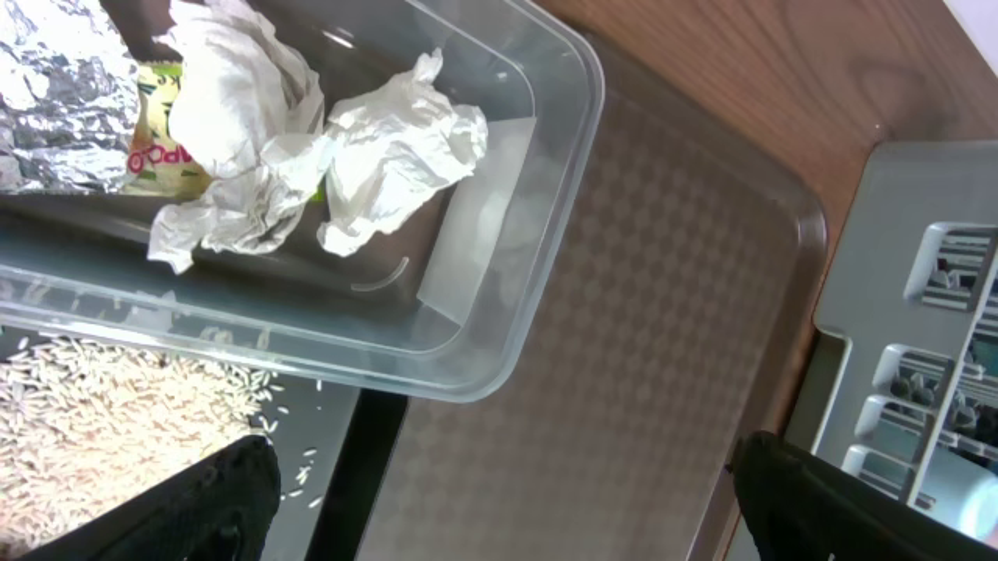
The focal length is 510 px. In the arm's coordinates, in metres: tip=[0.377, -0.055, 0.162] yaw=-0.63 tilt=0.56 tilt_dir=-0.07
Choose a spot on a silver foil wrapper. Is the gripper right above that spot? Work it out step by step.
Silver foil wrapper: at (67, 64)
Where the gripper would land: (372, 336)
Gap right in the picture ≈ -0.087 m
Gap up in the picture ≈ 0.092 m
Picture right, in the arm's axes = (cos(yaw), sin(yaw)) = (cos(-0.63), sin(-0.63)) = (0.808, -0.589)
Picture up, in the arm's axes = (-sin(yaw), cos(yaw)) = (0.589, 0.808)
Move = gap right · picture right + gap up · picture up = -0.087 · (0.808, -0.589) + 0.092 · (0.589, 0.808) = (-0.016, 0.126) m
Goal = tip + move = (0.377, -0.055) + (-0.016, 0.126) = (0.361, 0.071) m
Distance to move = √((-0.016)² + 0.126²) = 0.127 m
Lined up (within 0.02 m)? 0.127 ≥ 0.02, so no
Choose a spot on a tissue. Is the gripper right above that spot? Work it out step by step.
Tissue: at (407, 139)
Where the gripper would land: (372, 336)
Gap right in the picture ≈ 0.018 m
Gap up in the picture ≈ 0.069 m
Picture right, in the arm's axes = (cos(yaw), sin(yaw)) = (cos(-0.63), sin(-0.63)) = (0.808, -0.589)
Picture up, in the arm's axes = (-sin(yaw), cos(yaw)) = (0.589, 0.808)
Move = gap right · picture right + gap up · picture up = 0.018 · (0.808, -0.589) + 0.069 · (0.589, 0.808) = (0.055, 0.045) m
Goal = tip + move = (0.377, -0.055) + (0.055, 0.045) = (0.432, -0.010) m
Distance to move = √(0.055² + 0.045²) = 0.071 m
Lined up (within 0.02 m)? 0.071 ≥ 0.02, so no
